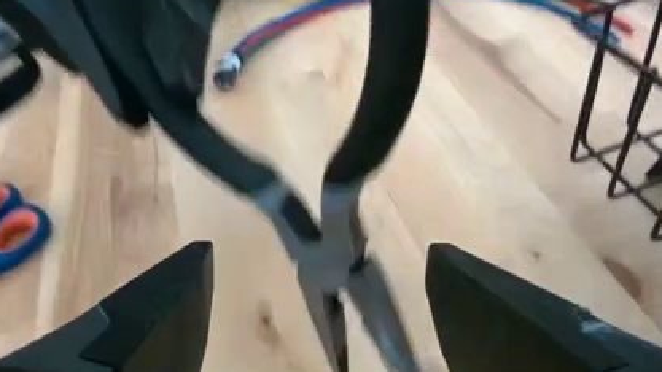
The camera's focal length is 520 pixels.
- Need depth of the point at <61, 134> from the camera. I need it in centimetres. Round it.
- 39 cm
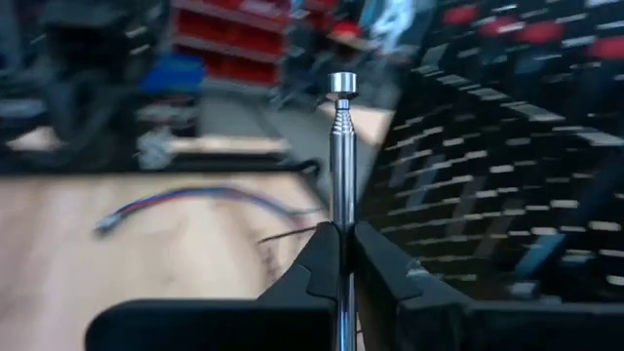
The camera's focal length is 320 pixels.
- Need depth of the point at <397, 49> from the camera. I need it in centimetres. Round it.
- 346 cm
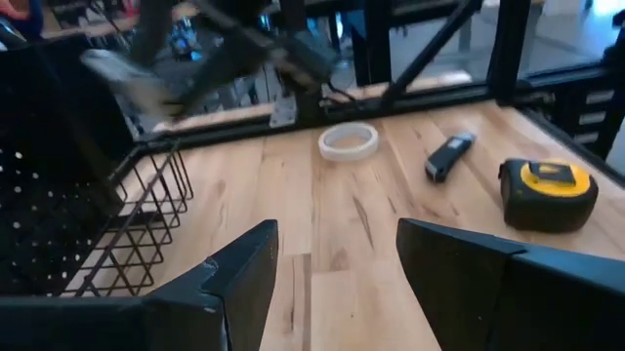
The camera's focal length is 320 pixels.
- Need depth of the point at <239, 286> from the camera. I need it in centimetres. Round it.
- 6 cm
